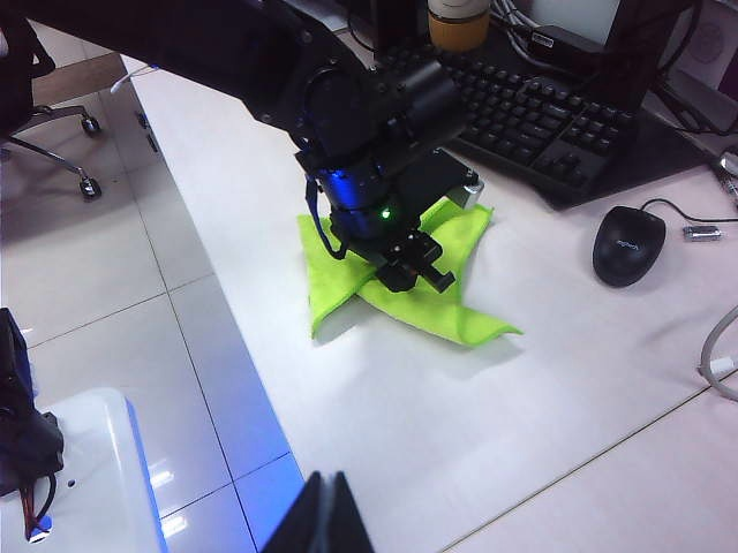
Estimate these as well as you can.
What depth does the camera see the surface at 193,433 at, in meters? Tell me briefly. -> 1.36 m or so.
At what distance from the camera does the surface at 81,315 appear, in meters? Tell me briefly. -> Looks like 1.63 m.
What's nearer the camera in this picture, the surface at 504,158 or the surface at 232,103? Tell me briefly. -> Should be the surface at 504,158.
From this vantage point, how far off is the surface at 168,342, in meters? Tell me briefly. -> 1.54 m or so.
What's the depth of the surface at 280,513 in this frame, in meters? Tell me briefly. -> Maybe 1.22 m.
